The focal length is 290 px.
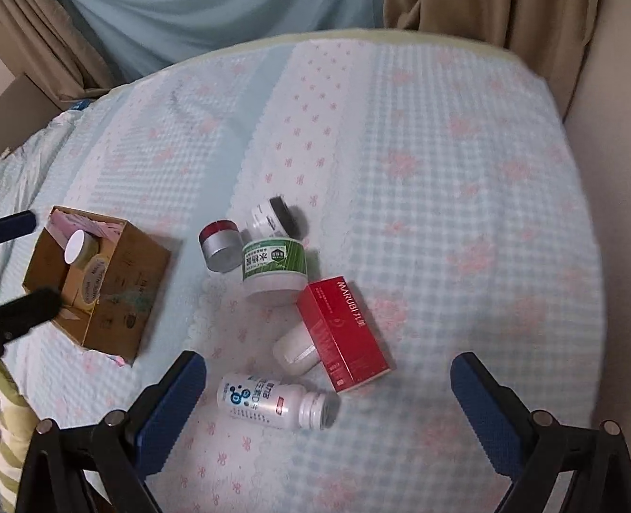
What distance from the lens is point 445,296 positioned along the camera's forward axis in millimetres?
301

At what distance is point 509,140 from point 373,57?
1.006 ft

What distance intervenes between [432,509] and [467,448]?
0.081 m

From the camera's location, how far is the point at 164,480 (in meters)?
0.276

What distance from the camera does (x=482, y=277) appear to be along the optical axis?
0.298 meters

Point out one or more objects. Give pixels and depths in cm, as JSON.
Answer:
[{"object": "white bottle", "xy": [271, 402], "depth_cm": 25.9}, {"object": "small white cap", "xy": [295, 352], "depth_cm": 29.9}, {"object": "red lid", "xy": [219, 227], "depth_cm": 35.4}, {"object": "red box", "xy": [342, 333], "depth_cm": 27.1}, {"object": "black lid", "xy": [273, 219], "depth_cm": 33.5}, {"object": "white-lidded jar", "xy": [76, 245], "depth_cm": 42.7}]

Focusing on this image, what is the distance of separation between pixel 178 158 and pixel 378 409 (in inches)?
20.58

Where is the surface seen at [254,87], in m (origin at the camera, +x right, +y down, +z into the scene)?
(-0.126, -0.343, 0.518)

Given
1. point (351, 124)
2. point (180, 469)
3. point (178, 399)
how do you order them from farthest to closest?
1. point (351, 124)
2. point (180, 469)
3. point (178, 399)

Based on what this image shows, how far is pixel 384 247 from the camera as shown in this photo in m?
0.339

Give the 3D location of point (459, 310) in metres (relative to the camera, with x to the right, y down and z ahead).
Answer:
(0.158, 0.058, 0.292)

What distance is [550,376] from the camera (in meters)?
0.232

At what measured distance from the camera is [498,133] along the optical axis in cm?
36.0

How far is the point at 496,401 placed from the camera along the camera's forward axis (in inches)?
2.77

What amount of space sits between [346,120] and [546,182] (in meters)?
0.321

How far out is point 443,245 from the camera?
323 mm

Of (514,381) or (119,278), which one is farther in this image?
(119,278)

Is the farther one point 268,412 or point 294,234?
point 294,234
